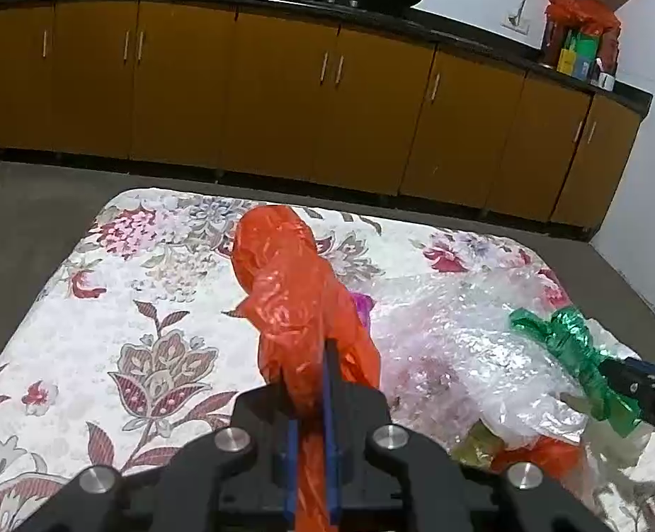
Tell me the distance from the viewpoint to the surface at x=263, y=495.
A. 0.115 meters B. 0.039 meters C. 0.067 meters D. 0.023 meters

C. 0.067 meters

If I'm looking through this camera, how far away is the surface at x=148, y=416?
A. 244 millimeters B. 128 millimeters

A. 244 millimeters

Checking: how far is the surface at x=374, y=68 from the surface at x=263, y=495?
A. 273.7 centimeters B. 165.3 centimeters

B. 165.3 centimeters

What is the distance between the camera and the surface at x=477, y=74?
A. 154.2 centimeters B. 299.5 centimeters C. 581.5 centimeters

A. 154.2 centimeters

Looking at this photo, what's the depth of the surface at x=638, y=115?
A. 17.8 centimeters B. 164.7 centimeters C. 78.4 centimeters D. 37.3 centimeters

B. 164.7 centimeters

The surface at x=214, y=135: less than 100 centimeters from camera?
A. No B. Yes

A. No

